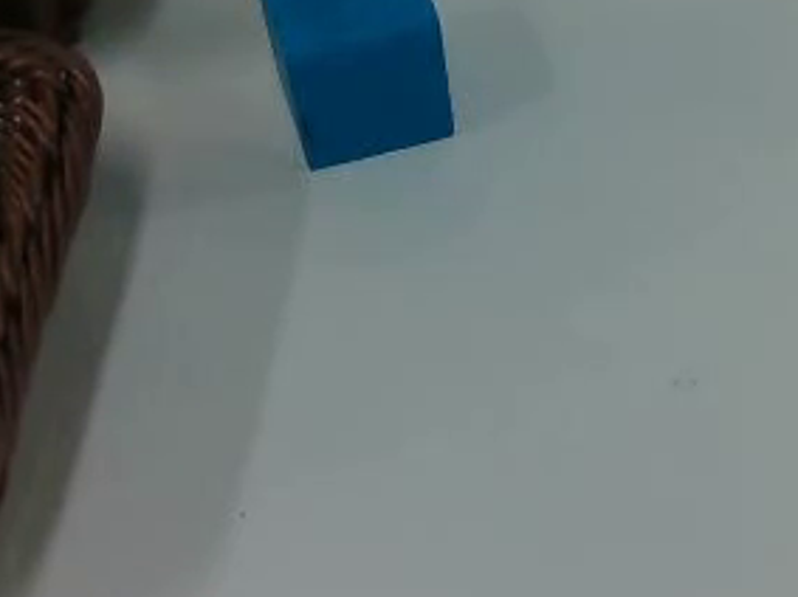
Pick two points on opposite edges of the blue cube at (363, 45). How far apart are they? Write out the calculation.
Real size: about 5.1 cm
Endpoints: (276, 67), (440, 26)
Size in pixels = sqrt((440 - 276)^2 + (67 - 26)^2) = 169 px
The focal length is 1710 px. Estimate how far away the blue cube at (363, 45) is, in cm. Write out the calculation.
Distance from the camera = focal length * real size / size in pixels = 1710 * 5.1 / 169 = 51.6 cm
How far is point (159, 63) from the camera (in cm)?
58.4
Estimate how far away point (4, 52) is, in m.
0.489
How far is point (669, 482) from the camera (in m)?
0.465
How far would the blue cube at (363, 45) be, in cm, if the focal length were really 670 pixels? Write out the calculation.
Distance from the camera = focal length * real size / size in pixels = 670 * 5.1 / 169 = 20.2 cm
